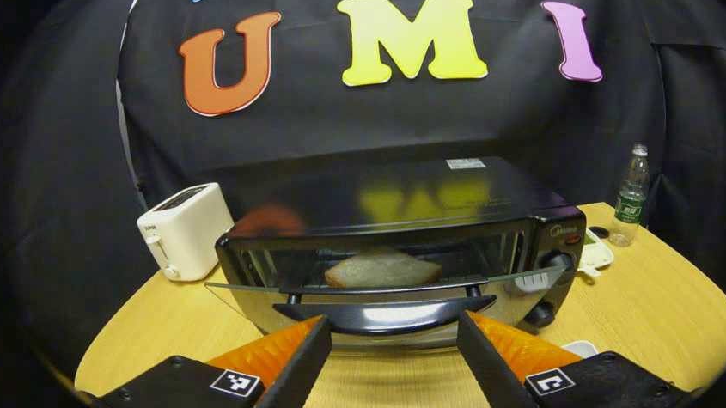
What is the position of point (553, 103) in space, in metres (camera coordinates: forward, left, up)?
(0.496, -0.446, 0.276)

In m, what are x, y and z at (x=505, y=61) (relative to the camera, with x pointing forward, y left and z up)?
(0.484, -0.313, 0.373)

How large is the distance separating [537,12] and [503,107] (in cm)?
33.6

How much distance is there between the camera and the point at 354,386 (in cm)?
22.8

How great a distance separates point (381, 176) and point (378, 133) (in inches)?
10.93

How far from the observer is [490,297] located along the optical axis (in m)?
0.135

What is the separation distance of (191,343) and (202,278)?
16.9cm

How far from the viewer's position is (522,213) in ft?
0.587

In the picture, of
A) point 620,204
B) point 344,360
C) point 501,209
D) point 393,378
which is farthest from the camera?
point 620,204

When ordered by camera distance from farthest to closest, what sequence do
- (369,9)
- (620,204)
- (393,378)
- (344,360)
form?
1. (369,9)
2. (620,204)
3. (344,360)
4. (393,378)

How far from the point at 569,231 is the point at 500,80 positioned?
496 mm

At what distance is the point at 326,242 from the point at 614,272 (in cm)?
42.8

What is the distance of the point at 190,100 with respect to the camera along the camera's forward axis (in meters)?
0.558

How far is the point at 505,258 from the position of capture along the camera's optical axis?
21.9cm

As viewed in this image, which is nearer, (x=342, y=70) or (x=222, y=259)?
(x=222, y=259)

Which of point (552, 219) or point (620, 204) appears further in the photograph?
point (620, 204)

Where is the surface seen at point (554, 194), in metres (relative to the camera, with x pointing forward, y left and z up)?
(0.199, -0.168, 0.009)

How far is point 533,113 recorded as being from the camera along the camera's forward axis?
51.3cm

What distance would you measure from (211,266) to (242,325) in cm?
18.4

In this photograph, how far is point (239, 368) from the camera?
0.265ft

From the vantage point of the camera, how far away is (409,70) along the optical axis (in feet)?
1.701

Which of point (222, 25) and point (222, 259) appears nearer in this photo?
point (222, 259)

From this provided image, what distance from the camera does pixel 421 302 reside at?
5.45 inches
